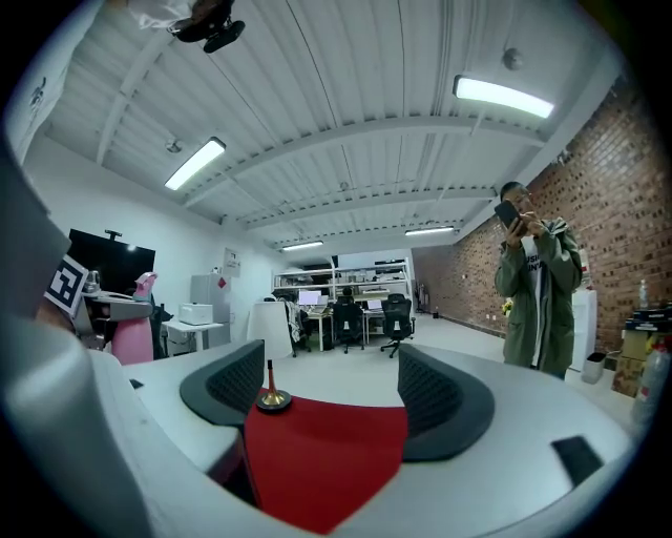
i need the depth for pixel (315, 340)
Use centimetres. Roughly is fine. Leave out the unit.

310

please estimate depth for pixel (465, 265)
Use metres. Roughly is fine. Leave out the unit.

3.15

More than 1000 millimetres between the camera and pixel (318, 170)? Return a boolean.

True

